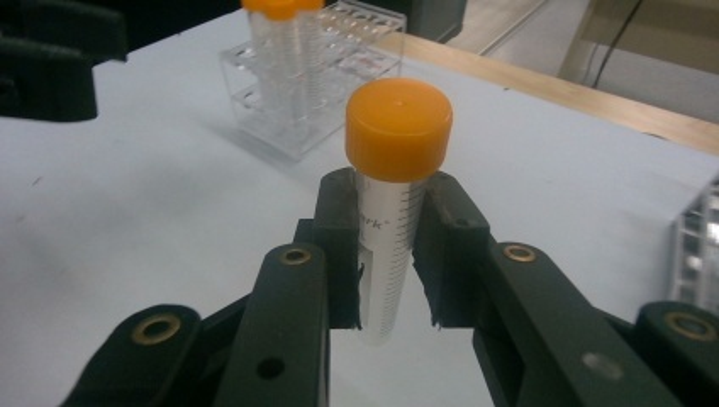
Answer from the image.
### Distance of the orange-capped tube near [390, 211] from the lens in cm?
7.6

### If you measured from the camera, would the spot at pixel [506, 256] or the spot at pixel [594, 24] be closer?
spot at pixel [506, 256]

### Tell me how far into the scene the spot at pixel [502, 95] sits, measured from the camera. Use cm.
38.5

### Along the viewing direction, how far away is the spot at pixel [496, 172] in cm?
30.6

